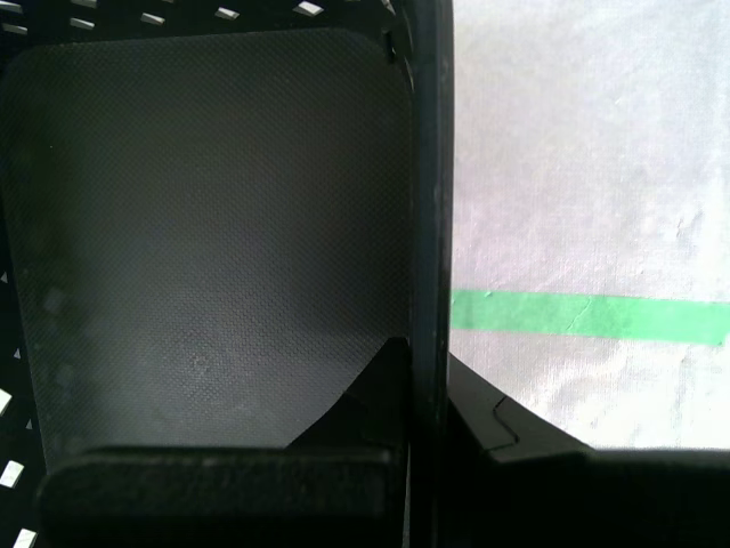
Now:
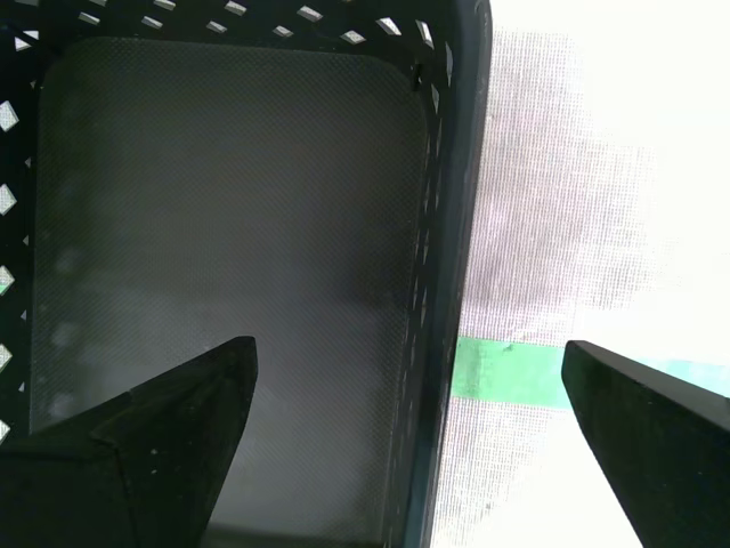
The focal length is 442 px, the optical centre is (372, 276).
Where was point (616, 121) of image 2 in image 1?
[545, 148]
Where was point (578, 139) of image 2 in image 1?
[522, 161]
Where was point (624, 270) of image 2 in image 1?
[559, 239]
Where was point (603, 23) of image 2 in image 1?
[531, 91]
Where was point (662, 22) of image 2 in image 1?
[566, 88]
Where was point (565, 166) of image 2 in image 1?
[515, 178]
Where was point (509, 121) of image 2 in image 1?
[479, 153]
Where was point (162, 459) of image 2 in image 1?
on the gripper
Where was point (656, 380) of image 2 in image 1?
on the gripper
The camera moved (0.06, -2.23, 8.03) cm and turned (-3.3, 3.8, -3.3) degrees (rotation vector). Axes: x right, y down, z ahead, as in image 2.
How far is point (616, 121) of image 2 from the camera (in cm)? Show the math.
Match in image 1: (545, 148)
Lens distortion: small
Without the rotation = (545, 148) rotated by (3.3, -3.8, 3.3) degrees = (522, 133)
Shift in x = 522 − 616 = -94 px
Pixels from centre = 522 − 372 = 150 px
Depth = (focal length × move right − pixels from centre × move ahead) ÷ shift = (442 × 0.06 − 150 × 8.03) ÷ (-94) = (26.52 − 1204.5) ÷ (-94) = -1177.98 ÷ (-94) = 12.5 cm
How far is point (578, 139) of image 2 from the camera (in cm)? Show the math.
Match in image 1: (522, 161)
Lens distortion: small
Without the rotation = (522, 161) rotated by (3.3, -3.8, 3.3) degrees = (499, 144)
Shift in x = 499 − 578 = -79 px
Pixels from centre = 499 − 372 = 127 px
Depth = (focal length × move right − pixels from centre × move ahead) ÷ shift = (442 × 0.06 − 127 × 8.03) ÷ (-79) = (26.52 − 1019.81) ÷ (-79) = -993.29 ÷ (-79) = 12.6 cm
